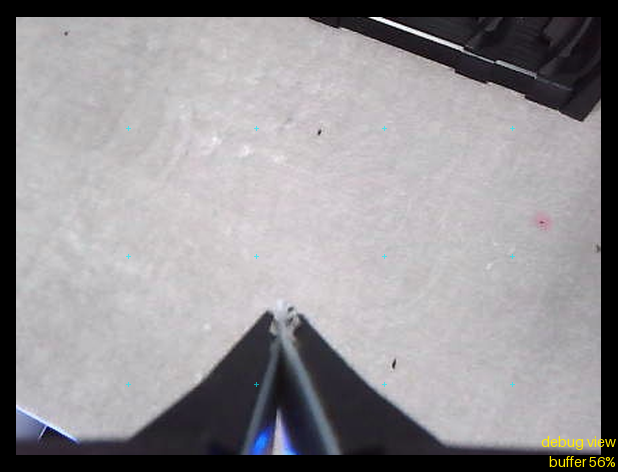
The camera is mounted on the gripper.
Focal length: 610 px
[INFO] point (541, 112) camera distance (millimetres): 423
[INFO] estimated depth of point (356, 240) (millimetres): 415
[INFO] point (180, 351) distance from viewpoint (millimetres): 409
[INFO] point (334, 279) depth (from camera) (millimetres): 410
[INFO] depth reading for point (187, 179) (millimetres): 434
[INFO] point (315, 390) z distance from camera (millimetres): 95
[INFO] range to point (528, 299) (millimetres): 397
